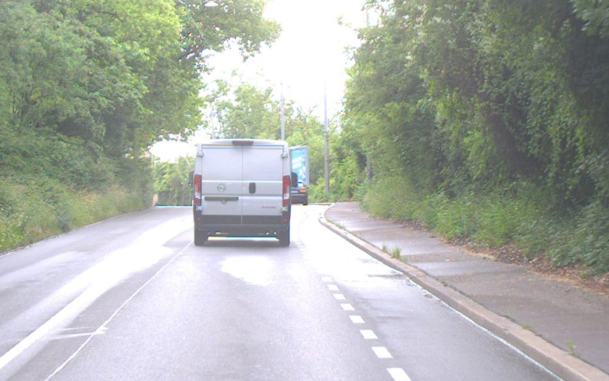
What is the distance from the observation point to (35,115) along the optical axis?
66.8 meters

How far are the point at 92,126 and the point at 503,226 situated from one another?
4142 centimetres

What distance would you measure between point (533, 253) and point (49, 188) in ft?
101

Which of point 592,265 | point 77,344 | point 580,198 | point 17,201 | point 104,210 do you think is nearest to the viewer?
point 77,344

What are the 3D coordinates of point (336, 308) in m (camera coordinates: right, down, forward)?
(0.37, 1.34, 23.84)

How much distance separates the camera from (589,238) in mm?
28983

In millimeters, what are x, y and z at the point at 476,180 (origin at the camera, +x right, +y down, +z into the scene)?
(3960, -227, 47734)

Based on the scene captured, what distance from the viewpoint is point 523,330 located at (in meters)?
19.0

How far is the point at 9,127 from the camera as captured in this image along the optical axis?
55.2 m

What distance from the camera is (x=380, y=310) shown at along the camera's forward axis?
23376 mm

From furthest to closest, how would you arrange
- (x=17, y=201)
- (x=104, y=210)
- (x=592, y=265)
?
(x=104, y=210) > (x=17, y=201) > (x=592, y=265)

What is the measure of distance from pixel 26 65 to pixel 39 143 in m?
2.60

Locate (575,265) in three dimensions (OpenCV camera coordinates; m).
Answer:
(3.72, 1.01, 28.52)

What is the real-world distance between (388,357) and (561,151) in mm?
14880

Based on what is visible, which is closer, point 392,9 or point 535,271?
point 535,271

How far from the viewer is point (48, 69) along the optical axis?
66.2 m

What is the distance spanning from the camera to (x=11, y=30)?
58.0m

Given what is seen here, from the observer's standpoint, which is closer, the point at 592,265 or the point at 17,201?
the point at 592,265

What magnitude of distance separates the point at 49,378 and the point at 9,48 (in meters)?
42.1

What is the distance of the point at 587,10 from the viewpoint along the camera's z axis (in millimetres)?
25026

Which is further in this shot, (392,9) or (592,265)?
(392,9)

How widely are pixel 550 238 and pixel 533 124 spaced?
8.06ft

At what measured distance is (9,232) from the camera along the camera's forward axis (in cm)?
4459
